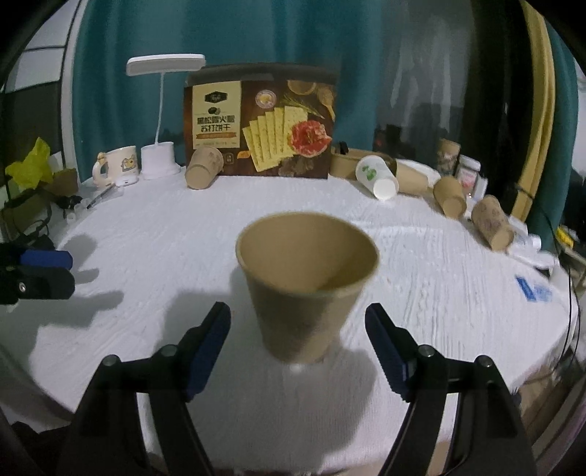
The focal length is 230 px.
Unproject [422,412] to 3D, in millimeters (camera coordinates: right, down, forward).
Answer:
(35, 46, 41)

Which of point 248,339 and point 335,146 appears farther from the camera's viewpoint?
point 335,146

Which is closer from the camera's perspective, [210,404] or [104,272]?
[210,404]

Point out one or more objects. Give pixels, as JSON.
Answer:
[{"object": "cup", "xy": [307, 289]}]

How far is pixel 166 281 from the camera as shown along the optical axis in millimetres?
194

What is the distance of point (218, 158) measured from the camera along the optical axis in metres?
0.42

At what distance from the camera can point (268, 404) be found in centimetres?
11.5

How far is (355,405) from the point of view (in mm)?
116

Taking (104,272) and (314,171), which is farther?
(314,171)

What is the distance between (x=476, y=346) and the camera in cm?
14.3

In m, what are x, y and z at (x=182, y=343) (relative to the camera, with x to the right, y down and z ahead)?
(-0.048, 0.041, 0.079)

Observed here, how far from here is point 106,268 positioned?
0.633 ft

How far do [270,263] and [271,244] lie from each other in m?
0.01

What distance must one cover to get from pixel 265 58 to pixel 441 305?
62.6cm

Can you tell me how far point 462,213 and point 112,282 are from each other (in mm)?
566

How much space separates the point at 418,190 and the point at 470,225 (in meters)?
0.14

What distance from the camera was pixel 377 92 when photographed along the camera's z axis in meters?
0.44

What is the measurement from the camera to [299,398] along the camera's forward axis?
120 millimetres
